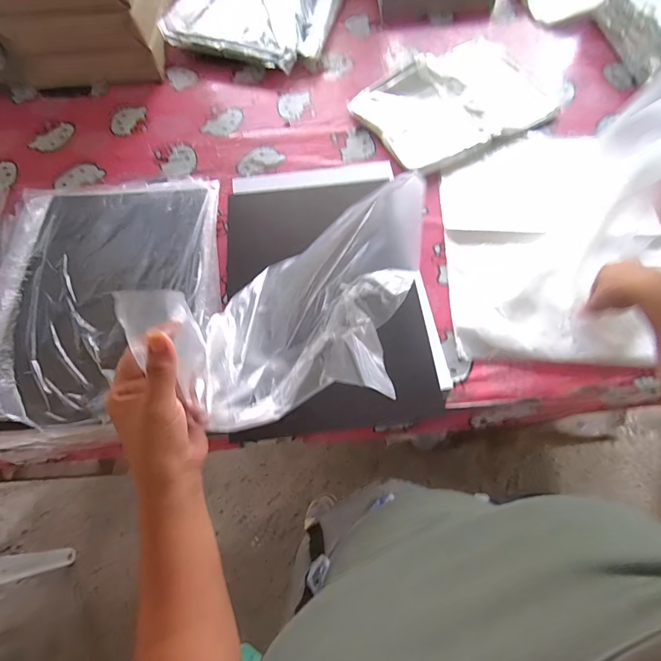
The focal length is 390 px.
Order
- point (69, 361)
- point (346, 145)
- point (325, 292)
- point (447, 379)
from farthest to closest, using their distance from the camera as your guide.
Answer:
point (346, 145) → point (69, 361) → point (447, 379) → point (325, 292)

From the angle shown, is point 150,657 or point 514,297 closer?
point 150,657

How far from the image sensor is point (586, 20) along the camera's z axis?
0.833m

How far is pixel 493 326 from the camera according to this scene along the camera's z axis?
52.8 centimetres

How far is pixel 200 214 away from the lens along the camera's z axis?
608mm

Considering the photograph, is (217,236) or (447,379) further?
(217,236)

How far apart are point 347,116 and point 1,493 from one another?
1583mm

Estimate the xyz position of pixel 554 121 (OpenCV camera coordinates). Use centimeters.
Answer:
(41.8, -39.0, 72.3)

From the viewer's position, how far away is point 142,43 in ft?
2.419

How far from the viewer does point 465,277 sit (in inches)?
22.11

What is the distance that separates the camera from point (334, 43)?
860mm

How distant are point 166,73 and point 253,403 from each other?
794 millimetres

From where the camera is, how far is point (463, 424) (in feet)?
1.756

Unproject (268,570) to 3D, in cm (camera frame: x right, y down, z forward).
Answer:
(-19.0, 73.1, 118.1)

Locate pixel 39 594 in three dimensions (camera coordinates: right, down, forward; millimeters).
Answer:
(-892, 809, 1190)

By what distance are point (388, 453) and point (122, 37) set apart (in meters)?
1.232

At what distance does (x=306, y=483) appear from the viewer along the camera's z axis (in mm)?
1249

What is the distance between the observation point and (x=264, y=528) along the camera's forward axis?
122.1cm

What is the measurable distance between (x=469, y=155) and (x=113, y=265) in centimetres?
60.1

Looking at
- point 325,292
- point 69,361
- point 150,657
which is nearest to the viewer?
point 150,657

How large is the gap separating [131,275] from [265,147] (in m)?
0.340

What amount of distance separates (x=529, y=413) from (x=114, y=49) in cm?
96.4

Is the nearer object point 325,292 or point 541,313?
point 325,292
